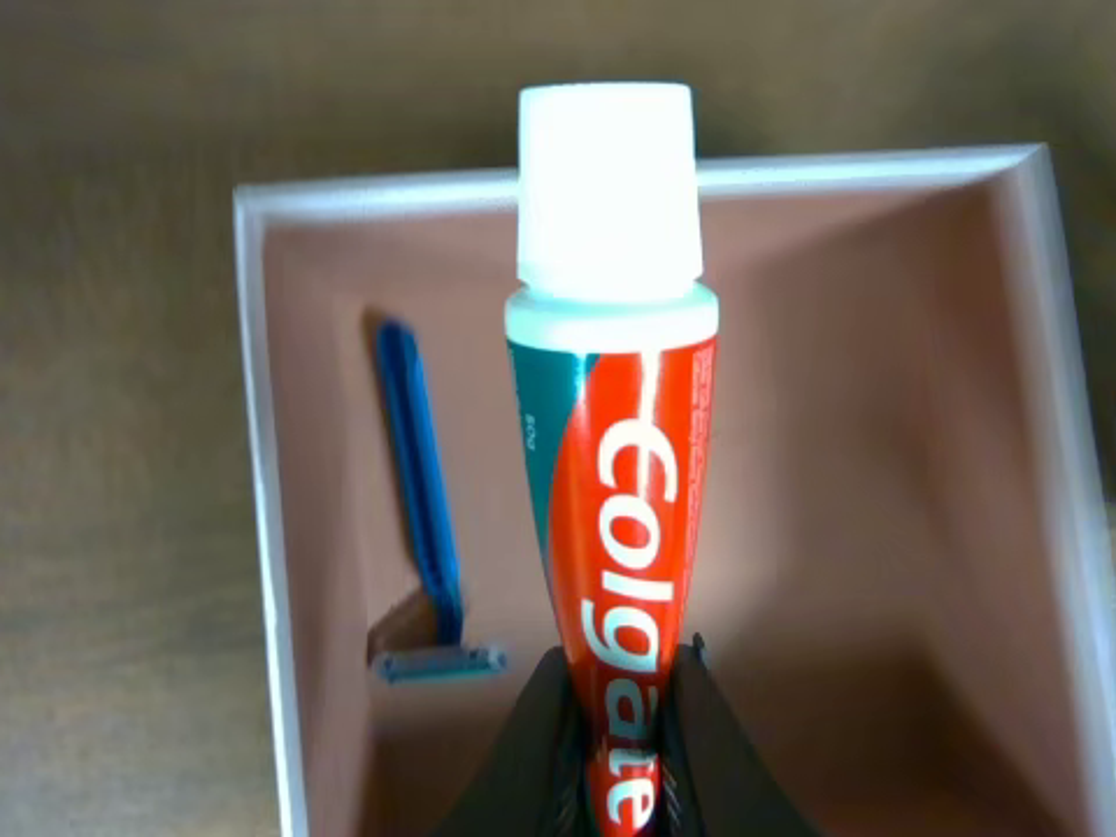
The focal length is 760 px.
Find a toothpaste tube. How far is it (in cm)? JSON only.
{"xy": [614, 312], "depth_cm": 7.0}
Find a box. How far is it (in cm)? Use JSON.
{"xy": [903, 614], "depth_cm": 27.0}
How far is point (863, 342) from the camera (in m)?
0.277
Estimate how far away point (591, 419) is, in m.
0.070
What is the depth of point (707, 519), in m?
0.263
